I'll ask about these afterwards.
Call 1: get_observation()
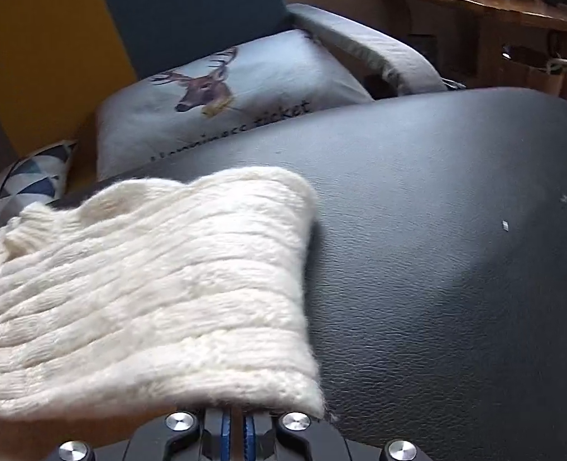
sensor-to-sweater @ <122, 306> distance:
12.6 centimetres
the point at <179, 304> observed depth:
11.9 centimetres
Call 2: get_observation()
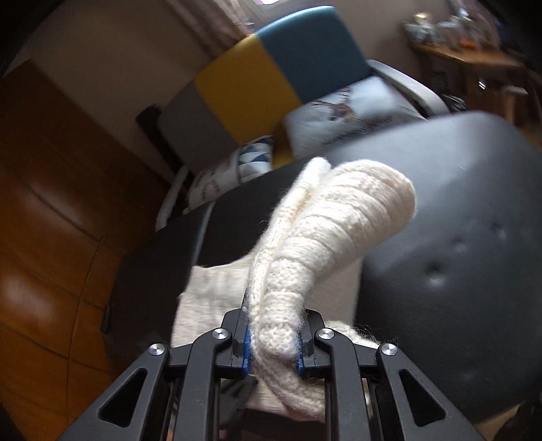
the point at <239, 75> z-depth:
71.0 centimetres
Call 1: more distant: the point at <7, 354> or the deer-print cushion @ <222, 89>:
The deer-print cushion @ <222, 89>
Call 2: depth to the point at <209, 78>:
73.5 centimetres
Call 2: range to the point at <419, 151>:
29.9 centimetres
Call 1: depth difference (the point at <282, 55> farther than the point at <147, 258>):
43.7 centimetres
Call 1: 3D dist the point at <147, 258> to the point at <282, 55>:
55.8 centimetres
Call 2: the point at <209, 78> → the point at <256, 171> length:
53.9 centimetres
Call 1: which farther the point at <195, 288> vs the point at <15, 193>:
The point at <15, 193>
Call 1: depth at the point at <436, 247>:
17.5 centimetres
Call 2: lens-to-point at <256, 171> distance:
79.7 centimetres
